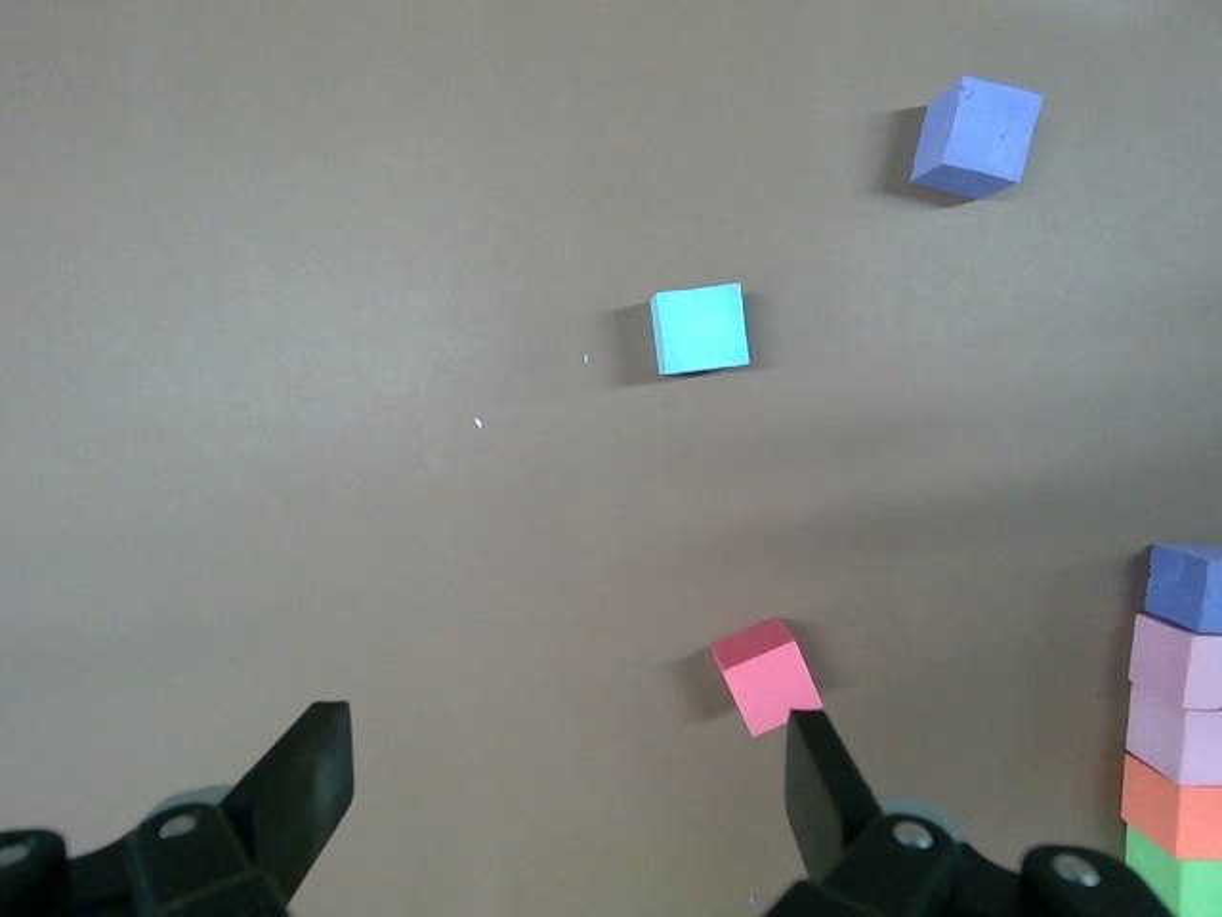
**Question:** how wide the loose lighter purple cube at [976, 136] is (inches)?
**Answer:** 3.1in

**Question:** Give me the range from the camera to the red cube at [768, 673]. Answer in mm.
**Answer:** 567mm

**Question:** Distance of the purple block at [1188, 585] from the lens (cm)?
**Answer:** 58.3cm

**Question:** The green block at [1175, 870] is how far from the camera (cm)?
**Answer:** 61.1cm

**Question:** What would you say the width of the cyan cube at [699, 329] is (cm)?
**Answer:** 6.8cm

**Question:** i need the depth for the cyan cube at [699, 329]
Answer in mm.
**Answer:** 536mm

